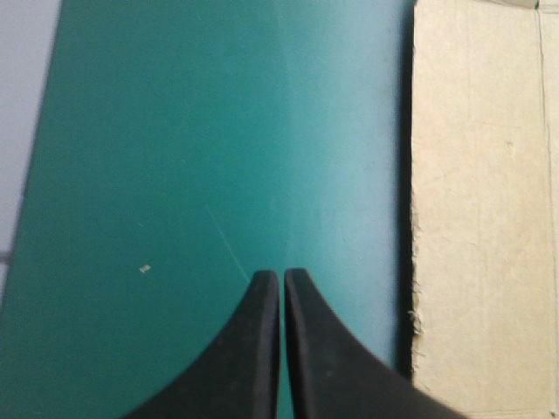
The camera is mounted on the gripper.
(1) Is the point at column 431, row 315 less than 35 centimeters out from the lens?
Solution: Yes.
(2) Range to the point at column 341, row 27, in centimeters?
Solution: About 31.8 centimeters.
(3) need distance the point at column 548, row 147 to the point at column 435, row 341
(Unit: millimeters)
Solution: Looks like 150 millimeters.
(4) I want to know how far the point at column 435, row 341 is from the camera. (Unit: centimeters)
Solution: Roughly 26.4 centimeters from the viewpoint.
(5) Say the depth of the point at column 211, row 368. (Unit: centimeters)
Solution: Roughly 7.2 centimeters from the viewpoint.
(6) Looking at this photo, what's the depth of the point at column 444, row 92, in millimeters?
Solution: Estimated at 300 millimeters.
